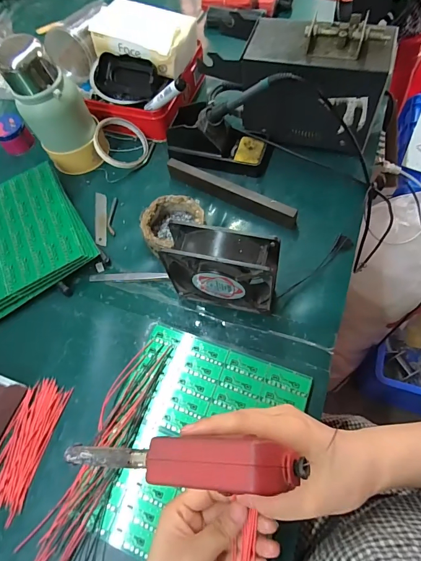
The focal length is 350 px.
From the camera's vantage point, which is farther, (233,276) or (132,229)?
(132,229)

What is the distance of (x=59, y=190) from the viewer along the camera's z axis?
0.507 meters

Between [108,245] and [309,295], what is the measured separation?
0.288 m

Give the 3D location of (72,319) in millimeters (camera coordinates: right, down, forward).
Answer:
(-178, 50, 455)

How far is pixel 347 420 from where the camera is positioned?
0.499 meters

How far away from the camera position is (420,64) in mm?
1117

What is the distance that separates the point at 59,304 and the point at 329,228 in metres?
0.378

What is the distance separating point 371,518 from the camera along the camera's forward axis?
27.1 cm

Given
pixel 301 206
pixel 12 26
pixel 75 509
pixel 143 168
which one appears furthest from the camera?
pixel 12 26

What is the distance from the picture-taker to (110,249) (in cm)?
49.8

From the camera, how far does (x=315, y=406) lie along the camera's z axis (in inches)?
14.92

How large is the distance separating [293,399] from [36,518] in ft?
0.939

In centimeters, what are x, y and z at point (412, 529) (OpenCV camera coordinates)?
(14.4, 17.7, 25.0)

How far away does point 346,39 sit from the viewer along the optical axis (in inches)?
16.34

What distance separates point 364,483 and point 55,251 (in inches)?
16.59

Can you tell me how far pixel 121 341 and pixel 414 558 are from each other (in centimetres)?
33.5

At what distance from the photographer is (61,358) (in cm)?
43.7

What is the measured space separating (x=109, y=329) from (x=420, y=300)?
0.628m

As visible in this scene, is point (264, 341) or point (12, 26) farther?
point (12, 26)

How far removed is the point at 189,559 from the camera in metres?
0.257

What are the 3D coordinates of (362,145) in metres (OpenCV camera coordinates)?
(0.219, -0.194, 0.489)

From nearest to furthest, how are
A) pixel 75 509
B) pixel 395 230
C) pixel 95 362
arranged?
pixel 75 509 < pixel 95 362 < pixel 395 230

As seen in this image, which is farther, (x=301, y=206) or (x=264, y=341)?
(x=301, y=206)
